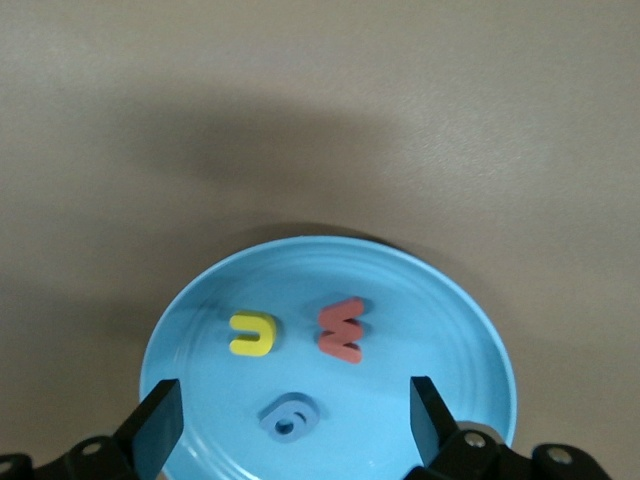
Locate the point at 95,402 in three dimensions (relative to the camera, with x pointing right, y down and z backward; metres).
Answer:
(-0.141, 0.100, -0.239)

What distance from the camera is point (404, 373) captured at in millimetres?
216

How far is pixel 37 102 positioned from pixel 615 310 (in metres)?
0.32

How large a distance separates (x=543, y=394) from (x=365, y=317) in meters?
0.11

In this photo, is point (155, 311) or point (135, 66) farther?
point (155, 311)

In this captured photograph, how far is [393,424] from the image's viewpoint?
0.734 ft

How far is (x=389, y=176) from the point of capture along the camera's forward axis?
195mm

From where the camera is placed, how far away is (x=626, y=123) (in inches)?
7.20

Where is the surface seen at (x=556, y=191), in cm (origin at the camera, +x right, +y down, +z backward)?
(11.7, -2.5, -19.2)

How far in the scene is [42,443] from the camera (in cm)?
24.9

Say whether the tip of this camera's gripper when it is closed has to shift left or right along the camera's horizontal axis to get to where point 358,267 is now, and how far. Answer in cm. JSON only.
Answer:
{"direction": "right", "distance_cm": 2.9}

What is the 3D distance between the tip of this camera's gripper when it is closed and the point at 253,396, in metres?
0.07

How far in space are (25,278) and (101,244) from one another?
0.173ft

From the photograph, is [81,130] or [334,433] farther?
[334,433]

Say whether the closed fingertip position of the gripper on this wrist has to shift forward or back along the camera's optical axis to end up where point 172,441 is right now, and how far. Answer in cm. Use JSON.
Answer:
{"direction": "back", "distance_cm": 2.5}

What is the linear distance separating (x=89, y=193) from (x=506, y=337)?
0.24 m

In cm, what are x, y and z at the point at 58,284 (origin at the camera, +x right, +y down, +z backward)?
(-15.2, 2.5, -22.0)

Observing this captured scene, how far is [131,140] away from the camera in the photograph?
198mm

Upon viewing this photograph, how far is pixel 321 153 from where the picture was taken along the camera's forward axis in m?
0.20

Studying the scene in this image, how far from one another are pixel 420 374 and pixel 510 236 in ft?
0.29

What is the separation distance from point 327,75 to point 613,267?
176 mm

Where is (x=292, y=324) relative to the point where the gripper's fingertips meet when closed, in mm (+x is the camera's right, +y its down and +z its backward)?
(-6, -14, -49)

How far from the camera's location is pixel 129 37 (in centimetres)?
18.6

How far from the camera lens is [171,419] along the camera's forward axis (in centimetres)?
13.8
